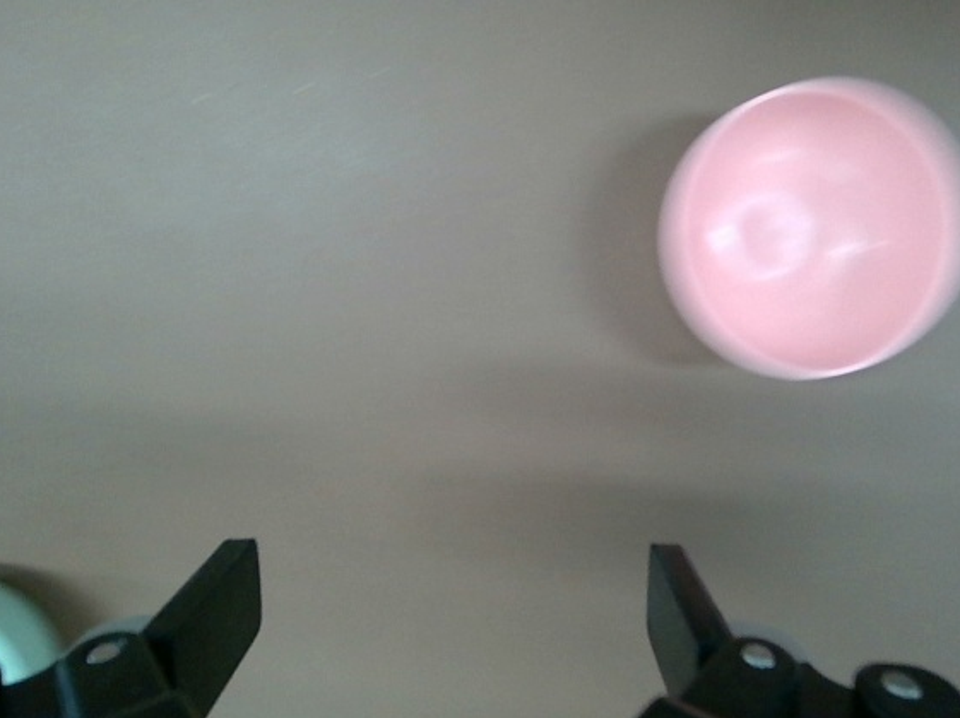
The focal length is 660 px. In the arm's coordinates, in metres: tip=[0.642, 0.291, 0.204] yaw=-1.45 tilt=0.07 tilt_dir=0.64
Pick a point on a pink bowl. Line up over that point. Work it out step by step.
Pink bowl: pixel (817, 224)
Going straight down, the gripper lands at: (494, 404)
Error right in the picture ≈ 0.172 m
Error up in the picture ≈ 0.096 m
Picture right, in the arm's axes = (cos(yaw), sin(yaw)) = (cos(-1.45), sin(-1.45)) = (0.121, -0.993)
Picture up, in the arm's axes = (-sin(yaw), cos(yaw)) = (0.993, 0.121)
Move = error right × picture right + error up × picture up = 0.172 × (0.121, -0.993) + 0.096 × (0.993, 0.121) = (0.116, -0.159) m
Goal = tip + move = (0.642, 0.291) + (0.116, -0.159) = (0.758, 0.132) m
Distance to move = √(0.116² + (-0.159)²) = 0.197 m
Lined up to begin with (within 0.02 m)? 0.197 ≥ 0.02, so no
